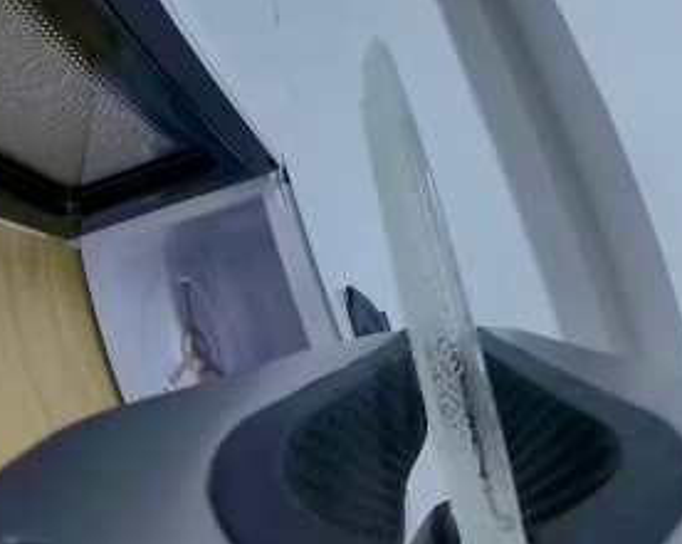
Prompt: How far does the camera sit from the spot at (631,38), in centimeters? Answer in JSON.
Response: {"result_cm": 45.3}

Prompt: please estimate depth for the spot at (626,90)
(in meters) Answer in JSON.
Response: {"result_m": 0.462}

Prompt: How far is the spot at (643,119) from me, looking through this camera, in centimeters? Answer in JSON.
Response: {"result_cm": 46.3}

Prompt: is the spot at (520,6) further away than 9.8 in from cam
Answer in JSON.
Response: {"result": true}

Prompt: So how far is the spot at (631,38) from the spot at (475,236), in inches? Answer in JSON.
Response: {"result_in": 19.4}

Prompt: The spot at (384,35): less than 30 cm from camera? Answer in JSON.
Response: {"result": false}

